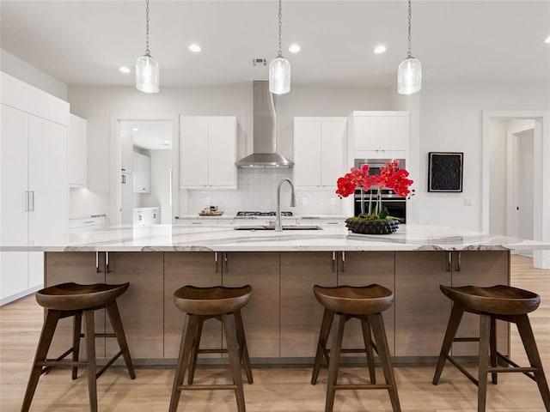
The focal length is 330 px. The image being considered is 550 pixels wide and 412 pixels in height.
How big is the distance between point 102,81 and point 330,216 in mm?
3952

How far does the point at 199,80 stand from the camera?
491 centimetres

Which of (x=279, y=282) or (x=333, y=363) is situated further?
(x=279, y=282)

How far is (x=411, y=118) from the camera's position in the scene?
15.4 ft

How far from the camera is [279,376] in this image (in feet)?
6.89

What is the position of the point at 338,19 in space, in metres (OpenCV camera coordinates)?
(0.63, -1.86, 3.28)

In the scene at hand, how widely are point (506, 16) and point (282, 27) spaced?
222 cm

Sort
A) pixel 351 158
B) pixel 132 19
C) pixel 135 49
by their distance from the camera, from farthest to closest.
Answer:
pixel 351 158 → pixel 135 49 → pixel 132 19

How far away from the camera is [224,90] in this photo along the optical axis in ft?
17.1

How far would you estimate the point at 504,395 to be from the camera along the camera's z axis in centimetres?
193

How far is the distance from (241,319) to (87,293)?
899 millimetres

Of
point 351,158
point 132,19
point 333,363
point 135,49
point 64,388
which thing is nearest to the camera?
point 333,363

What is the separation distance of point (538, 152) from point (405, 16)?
11.9 feet

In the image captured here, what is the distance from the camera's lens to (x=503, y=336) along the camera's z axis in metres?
2.22

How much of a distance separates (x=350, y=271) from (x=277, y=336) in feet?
2.11

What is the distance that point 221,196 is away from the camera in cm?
527

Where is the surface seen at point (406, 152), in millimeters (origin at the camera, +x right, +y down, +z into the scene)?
(1874, -763, 4691)

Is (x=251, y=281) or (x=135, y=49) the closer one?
(x=251, y=281)

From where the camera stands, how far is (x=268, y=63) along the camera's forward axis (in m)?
4.32

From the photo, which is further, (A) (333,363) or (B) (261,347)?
(B) (261,347)

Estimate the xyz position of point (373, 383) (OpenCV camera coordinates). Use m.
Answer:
(0.58, 1.05, 1.96)

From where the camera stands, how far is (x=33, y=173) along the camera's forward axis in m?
3.78

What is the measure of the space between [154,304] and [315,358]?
1.08m
